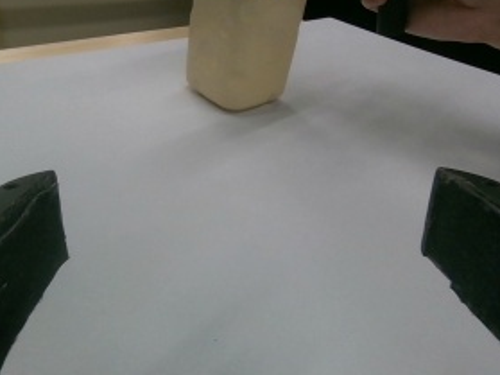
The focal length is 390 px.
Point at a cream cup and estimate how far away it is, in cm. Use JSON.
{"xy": [241, 38], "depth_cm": 31.9}
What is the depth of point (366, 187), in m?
0.292
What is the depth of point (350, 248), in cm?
23.8
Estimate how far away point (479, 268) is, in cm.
7.5
